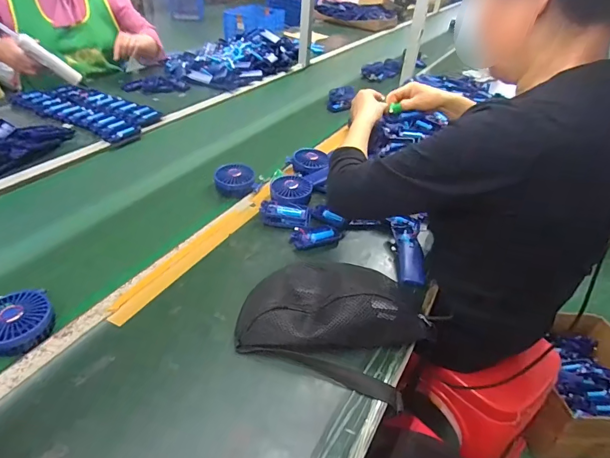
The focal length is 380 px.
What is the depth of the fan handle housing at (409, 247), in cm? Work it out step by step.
Opposite edges: (403, 216), (413, 286)
Actual size ≈ 13.5 cm
Size in the image = √((413 − 403)² + (286 − 216)²) = 71 px
Depth = focal length × actual size ÷ size in the image = 380 × 13.5 ÷ 71 = 72.3 cm
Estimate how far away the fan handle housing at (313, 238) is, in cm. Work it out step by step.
Opposite edges: (289, 239), (343, 235)
Actual size ≈ 10.6 cm
Size in the image = √((343 − 289)² + (239 − 235)²) = 54 px
Depth = focal length × actual size ÷ size in the image = 380 × 10.6 ÷ 54 = 74.6 cm
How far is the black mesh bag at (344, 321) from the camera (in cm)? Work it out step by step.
Opposite edges: (260, 281), (421, 339)
Actual size ≈ 25.4 cm
Size in the image = √((421 − 260)² + (339 − 281)²) = 171 px
Depth = focal length × actual size ÷ size in the image = 380 × 25.4 ÷ 171 = 56.4 cm
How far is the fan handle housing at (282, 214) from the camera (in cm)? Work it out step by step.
Opposite edges: (259, 211), (310, 220)
Actual size ≈ 10.5 cm
Size in the image = √((310 − 259)² + (220 − 211)²) = 52 px
Depth = focal length × actual size ÷ size in the image = 380 × 10.5 ÷ 52 = 76.7 cm
